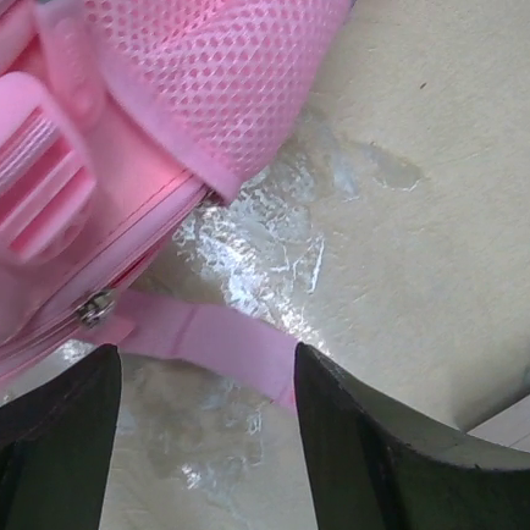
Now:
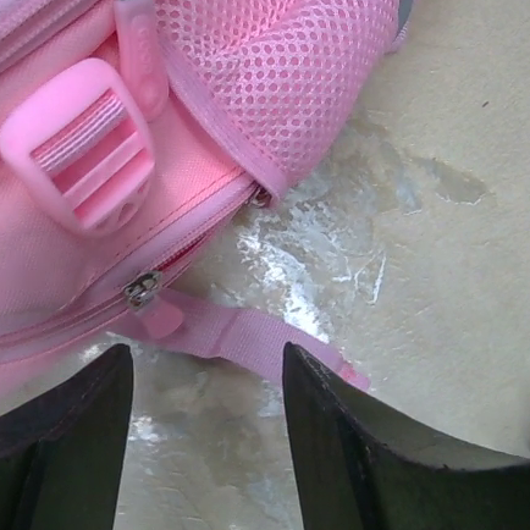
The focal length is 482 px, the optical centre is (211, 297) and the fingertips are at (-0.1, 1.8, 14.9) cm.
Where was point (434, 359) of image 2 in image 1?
[369, 345]
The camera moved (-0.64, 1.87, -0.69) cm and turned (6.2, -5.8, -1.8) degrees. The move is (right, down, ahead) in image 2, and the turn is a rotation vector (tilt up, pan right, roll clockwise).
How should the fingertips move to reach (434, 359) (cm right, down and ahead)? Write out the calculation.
Same point in image 1: (369, 345)
Lens distortion: small
Corrected for the turn = (369, 345) rotated by (-6.2, 5.8, 1.8) degrees = (426, 408)
Parallax in y = 408 - 359 = 49 px
Pixels from centre = 408 - 297 = 111 px
Depth = (focal length × move down - pixels from centre × move ahead) / parallax = (482 × 1.87 - 111 × (-0.69)) / 49 = (901.34 - (-76.59)) / 49 = 977.93 / 49 = 20.0 cm
Right of the camera = (x - centre x) × depth / focal length = (434 - 211) × 20.0 / 482 = 9.3 cm
Down from the camera = (y - centre y) × depth / focal length = (359 - 297) × 20.0 / 482 = 2.6 cm
From the fingertips = (right, down, depth) - fingertips = (9.3, 2.6, 20.0) - (-0.1, 1.8, 14.9) = (9.4, 0.8, 5.1) cm
Would closing now pinch that exact spot? no
